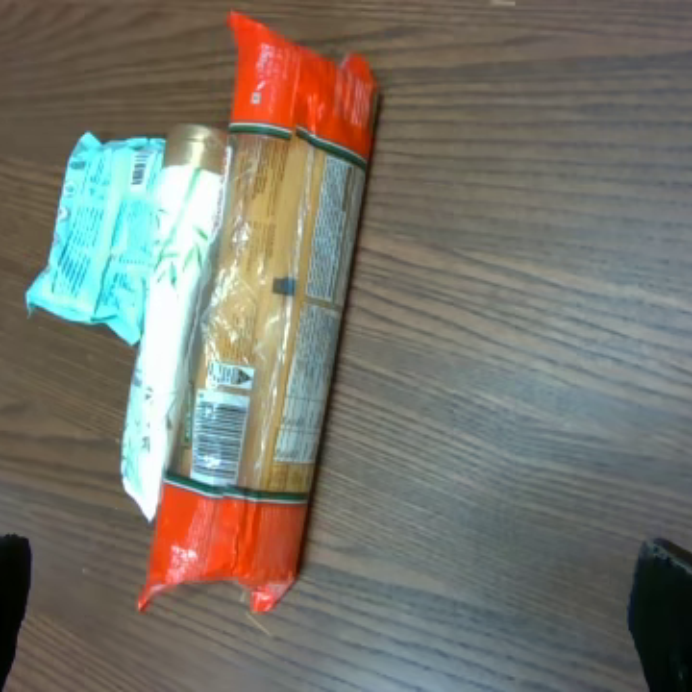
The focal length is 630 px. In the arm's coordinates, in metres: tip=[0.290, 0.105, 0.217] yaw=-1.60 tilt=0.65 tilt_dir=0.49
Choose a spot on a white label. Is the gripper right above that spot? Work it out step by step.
White label: pixel (320, 320)
Where the gripper would land: (489, 471)
Error right in the image: about -0.082 m
Error up in the image: about 0.076 m
Image right, in the arm's axes = (cos(yaw), sin(yaw)) = (cos(-1.60), sin(-1.60)) = (-0.029, -1.000)
Image up, in the arm's axes = (-sin(yaw), cos(yaw)) = (1.000, -0.029)
Move = error right * image right + error up * image up = -0.082 * (-0.029, -1.000) + 0.076 * (1.000, -0.029) = (0.078, 0.080) m
Target = tip + move = (0.290, 0.105) + (0.078, 0.080) = (0.368, 0.185) m
Distance to move = sqrt(0.078^2 + 0.080^2) = 0.112 m
Lined up (within 0.02 m)? 0.112 >= 0.02, so no
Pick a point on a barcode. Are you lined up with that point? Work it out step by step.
Barcode: pixel (222, 410)
Where the gripper would land: (489, 471)
Error right in the image: about -0.120 m
Error up in the image: about 0.029 m
Image right, in the arm's axes = (cos(yaw), sin(yaw)) = (cos(-1.60), sin(-1.60)) = (-0.029, -1.000)
Image up, in the arm's axes = (-sin(yaw), cos(yaw)) = (1.000, -0.029)
Move = error right * image right + error up * image up = -0.120 * (-0.029, -1.000) + 0.029 * (1.000, -0.029) = (0.032, 0.119) m
Target = tip + move = (0.290, 0.105) + (0.032, 0.119) = (0.322, 0.224) m
Distance to move = sqrt(0.032^2 + 0.119^2) = 0.123 m
Lined up (within 0.02 m)? 0.123 >= 0.02, so no
